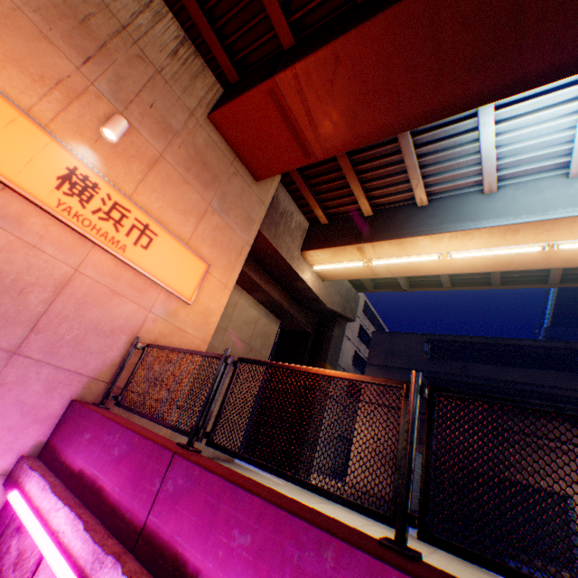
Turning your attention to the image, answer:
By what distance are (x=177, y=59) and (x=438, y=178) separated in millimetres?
7459

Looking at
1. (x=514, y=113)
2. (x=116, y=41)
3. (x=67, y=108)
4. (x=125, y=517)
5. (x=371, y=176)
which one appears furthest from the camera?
(x=371, y=176)

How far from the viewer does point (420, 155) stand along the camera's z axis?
8172 millimetres

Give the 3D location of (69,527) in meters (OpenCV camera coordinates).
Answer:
(-2.26, 2.46, 2.98)

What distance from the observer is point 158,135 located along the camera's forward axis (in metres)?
6.18

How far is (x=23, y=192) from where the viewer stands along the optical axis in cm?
430

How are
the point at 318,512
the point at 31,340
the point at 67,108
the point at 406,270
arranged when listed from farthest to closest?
the point at 406,270, the point at 67,108, the point at 31,340, the point at 318,512

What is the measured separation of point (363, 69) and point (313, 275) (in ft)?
24.3

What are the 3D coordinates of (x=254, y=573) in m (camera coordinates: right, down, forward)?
(-0.25, 2.06, 2.09)

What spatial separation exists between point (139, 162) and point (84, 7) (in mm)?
2599

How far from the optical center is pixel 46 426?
178 inches

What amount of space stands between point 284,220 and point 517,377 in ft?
61.5

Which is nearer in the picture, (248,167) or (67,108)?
(67,108)

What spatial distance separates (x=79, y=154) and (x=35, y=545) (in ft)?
18.3

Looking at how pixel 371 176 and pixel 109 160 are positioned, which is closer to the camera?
pixel 109 160

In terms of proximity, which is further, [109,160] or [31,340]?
[109,160]

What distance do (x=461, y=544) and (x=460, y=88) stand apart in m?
6.56

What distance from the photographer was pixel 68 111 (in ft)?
16.0

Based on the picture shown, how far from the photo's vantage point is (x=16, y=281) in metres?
4.29

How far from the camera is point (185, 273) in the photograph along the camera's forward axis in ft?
21.3

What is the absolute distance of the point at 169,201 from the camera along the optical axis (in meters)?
6.34

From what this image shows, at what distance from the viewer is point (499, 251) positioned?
320 inches

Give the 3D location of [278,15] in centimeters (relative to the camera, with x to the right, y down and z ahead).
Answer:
(-22, -578, 611)
